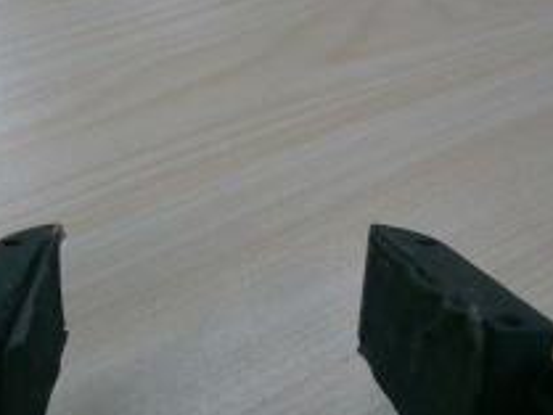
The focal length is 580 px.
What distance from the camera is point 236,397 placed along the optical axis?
0.119 m

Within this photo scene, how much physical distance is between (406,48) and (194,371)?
0.153 metres

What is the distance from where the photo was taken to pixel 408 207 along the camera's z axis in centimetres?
16.5

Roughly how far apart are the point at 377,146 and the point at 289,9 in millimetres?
86

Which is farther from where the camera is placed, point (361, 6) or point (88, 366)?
point (361, 6)

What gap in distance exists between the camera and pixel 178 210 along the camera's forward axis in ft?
0.502

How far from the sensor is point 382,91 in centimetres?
20.3

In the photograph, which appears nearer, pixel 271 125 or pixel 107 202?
pixel 107 202

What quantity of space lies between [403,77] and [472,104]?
0.024 meters

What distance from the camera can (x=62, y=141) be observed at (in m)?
0.166

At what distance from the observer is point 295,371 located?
0.410ft

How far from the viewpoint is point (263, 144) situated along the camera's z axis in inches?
6.95

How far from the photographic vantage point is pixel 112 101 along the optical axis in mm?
183

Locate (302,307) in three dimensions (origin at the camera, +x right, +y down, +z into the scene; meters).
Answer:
(0.006, 0.023, 0.137)

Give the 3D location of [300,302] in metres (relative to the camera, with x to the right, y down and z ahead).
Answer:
(0.005, 0.022, 0.138)

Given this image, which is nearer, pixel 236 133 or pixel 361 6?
pixel 236 133

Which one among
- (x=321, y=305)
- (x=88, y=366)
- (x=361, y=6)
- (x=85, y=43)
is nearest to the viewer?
(x=88, y=366)

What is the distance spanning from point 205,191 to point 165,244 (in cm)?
2.2

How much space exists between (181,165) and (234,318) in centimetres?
5.4

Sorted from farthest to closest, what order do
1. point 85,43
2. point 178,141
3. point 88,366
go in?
point 85,43 > point 178,141 > point 88,366

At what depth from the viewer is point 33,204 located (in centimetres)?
14.7

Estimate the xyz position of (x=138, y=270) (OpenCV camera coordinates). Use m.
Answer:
(-0.034, 0.016, 0.137)

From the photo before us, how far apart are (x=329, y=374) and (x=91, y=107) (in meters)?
0.112
